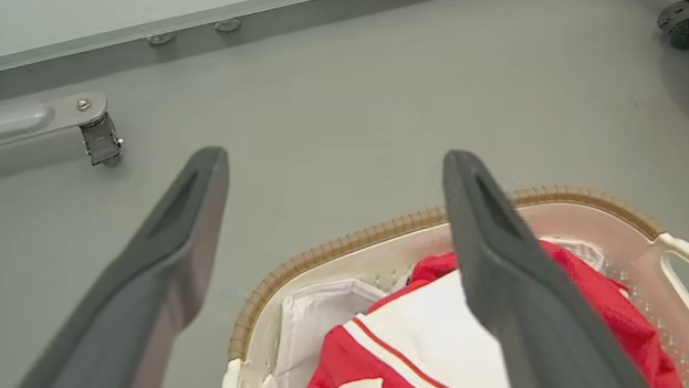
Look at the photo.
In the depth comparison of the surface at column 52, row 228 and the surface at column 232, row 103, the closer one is the surface at column 52, row 228.
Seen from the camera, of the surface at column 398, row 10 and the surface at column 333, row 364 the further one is the surface at column 398, row 10.
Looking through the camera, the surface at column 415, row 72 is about 68 cm away.
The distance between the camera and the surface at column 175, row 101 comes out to 67 cm.
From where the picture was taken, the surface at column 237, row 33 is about 74 cm away.
